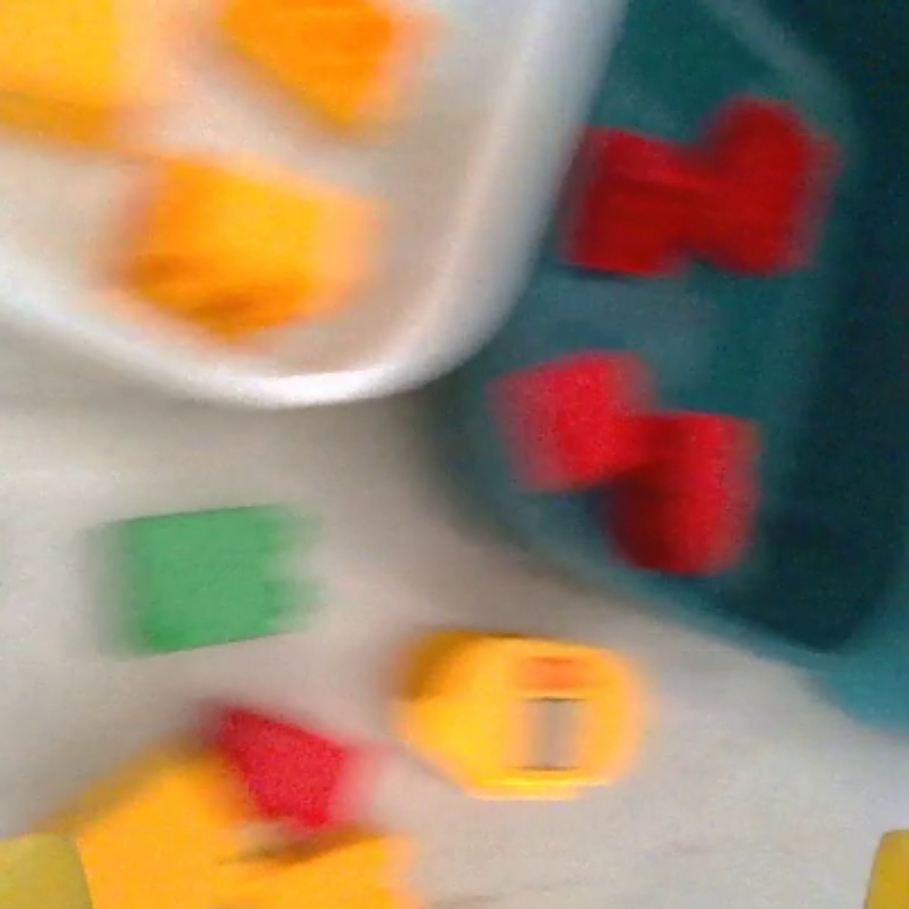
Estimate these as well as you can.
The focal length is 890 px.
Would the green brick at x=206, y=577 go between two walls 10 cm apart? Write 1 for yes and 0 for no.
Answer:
1
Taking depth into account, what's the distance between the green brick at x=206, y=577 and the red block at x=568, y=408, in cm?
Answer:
10.2 cm or so.
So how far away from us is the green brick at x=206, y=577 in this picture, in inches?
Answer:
Estimated at 8.1 in.
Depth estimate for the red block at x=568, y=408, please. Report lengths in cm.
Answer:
It's roughly 23.5 cm from the lens.
